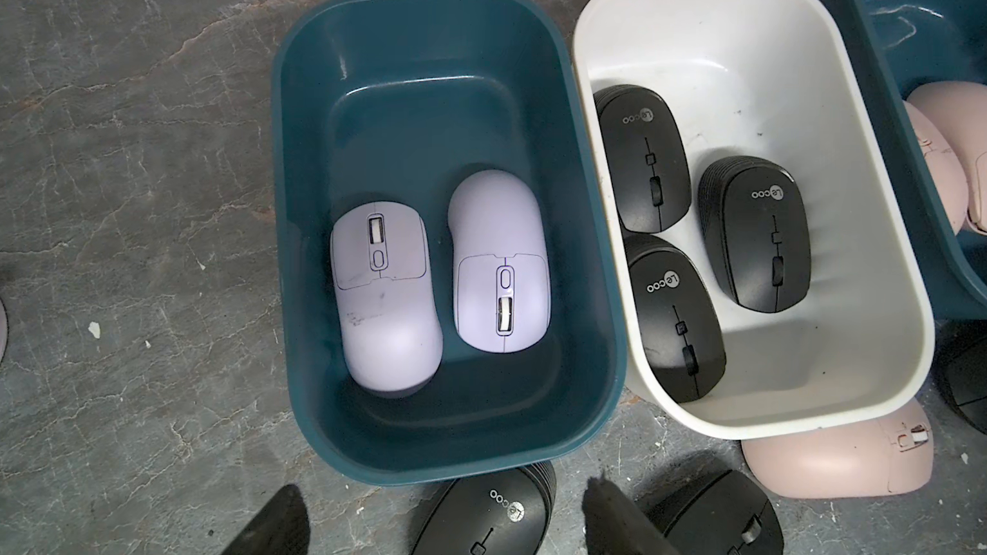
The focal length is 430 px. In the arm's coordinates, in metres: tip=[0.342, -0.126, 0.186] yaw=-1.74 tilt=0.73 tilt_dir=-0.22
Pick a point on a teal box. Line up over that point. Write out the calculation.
Teal box: pixel (293, 223)
Going straight down, the gripper lands at: (437, 446)
Gap right in the image ≈ -0.076 m
Gap up in the image ≈ 0.105 m
Image right, in the arm's axes = (cos(yaw), sin(yaw)) = (cos(-1.74), sin(-1.74)) = (-0.168, -0.986)
Image up, in the arm's axes = (-sin(yaw), cos(yaw)) = (0.986, -0.168)
Move = gap right × image right + gap up × image up = -0.076 × (-0.168, -0.986) + 0.105 × (0.986, -0.168) = (0.116, 0.057) m
Goal = tip + move = (0.342, -0.126) + (0.116, 0.057) = (0.458, -0.069) m
Length of the move = √(0.116² + 0.057²) = 0.129 m
Lined up to begin with (within 0.02 m)? 0.129 ≥ 0.02, so no
